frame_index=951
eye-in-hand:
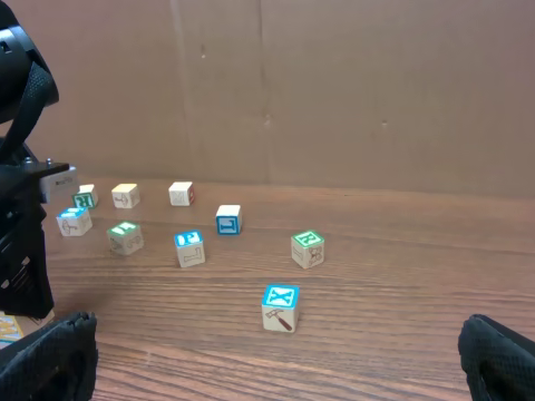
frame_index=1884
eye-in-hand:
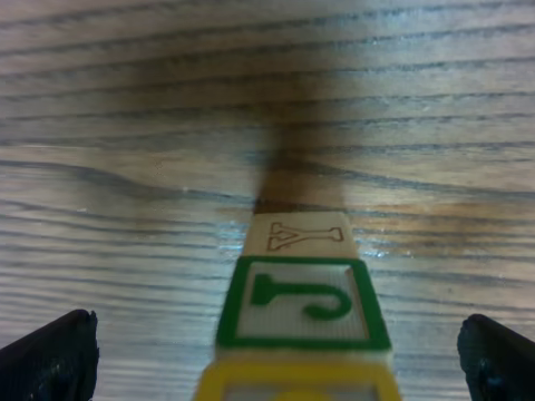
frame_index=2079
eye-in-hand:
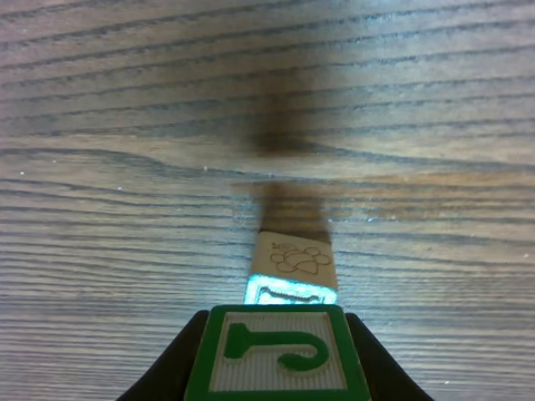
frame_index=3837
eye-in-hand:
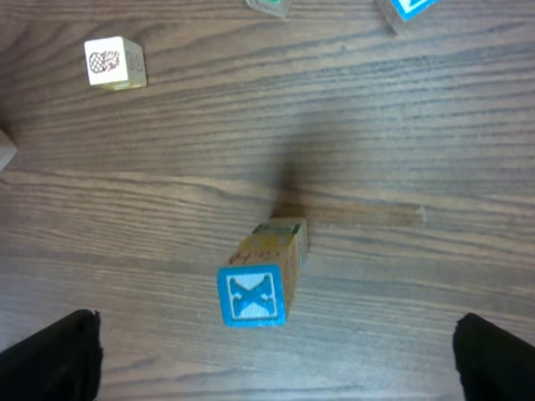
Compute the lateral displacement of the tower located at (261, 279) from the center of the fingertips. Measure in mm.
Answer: It's 12 millimetres left.
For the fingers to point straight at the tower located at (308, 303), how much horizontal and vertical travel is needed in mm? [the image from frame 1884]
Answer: Just 4 millimetres right and 24 millimetres up.
